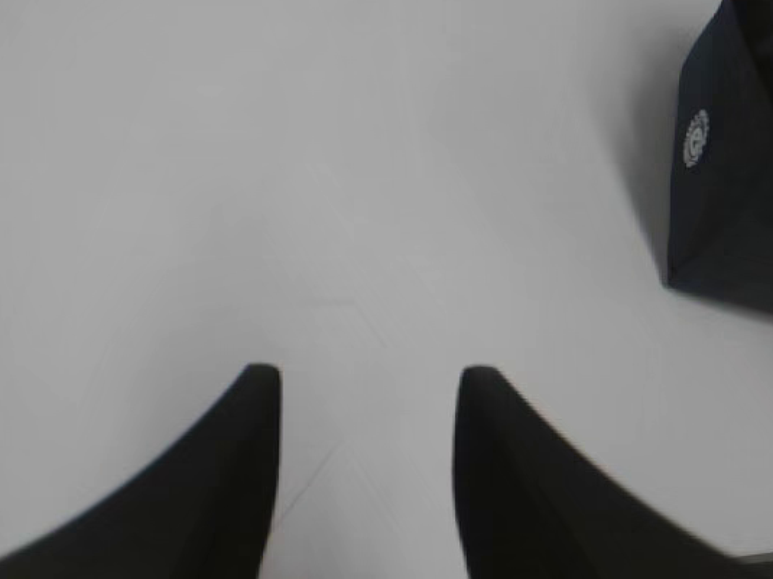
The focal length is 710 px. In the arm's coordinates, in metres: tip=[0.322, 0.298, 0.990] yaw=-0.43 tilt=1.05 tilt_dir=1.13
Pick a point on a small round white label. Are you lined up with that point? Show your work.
Small round white label: at (697, 139)
Where the gripper would land, going straight down: below the picture
Error right in the picture ≈ 0.199 m
Error up in the picture ≈ 0.249 m
Picture right, in the arm's axes = (cos(yaw), sin(yaw)) = (cos(-0.43), sin(-0.43)) = (0.909, -0.417)
Picture up, in the arm's axes = (-sin(yaw), cos(yaw)) = (0.417, 0.909)
Move = error right · picture right + error up · picture up = 0.199 · (0.909, -0.417) + 0.249 · (0.417, 0.909) = (0.285, 0.143) m
Goal = tip + move = (0.322, 0.298) + (0.285, 0.143) = (0.607, 0.441) m
Length of the move = √(0.285² + 0.143²) = 0.319 m
Lined up (within 0.02 m)? 0.319 ≥ 0.02, so no
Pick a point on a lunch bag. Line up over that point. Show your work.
Lunch bag: at (744, 175)
Where the gripper would land, going straight down: below the picture
Error right in the picture ≈ 0.193 m
Error up in the picture ≈ 0.191 m
Picture right, in the arm's axes = (cos(yaw), sin(yaw)) = (cos(-0.43), sin(-0.43)) = (0.909, -0.417)
Picture up, in the arm's axes = (-sin(yaw), cos(yaw)) = (0.417, 0.909)
Move = error right · picture right + error up · picture up = 0.193 · (0.909, -0.417) + 0.191 · (0.417, 0.909) = (0.255, 0.093) m
Goal = tip + move = (0.322, 0.298) + (0.255, 0.093) = (0.577, 0.391) m
Length of the move = √(0.255² + 0.093²) = 0.271 m
Already lined up (within 0.02 m)? 0.271 ≥ 0.02, so no
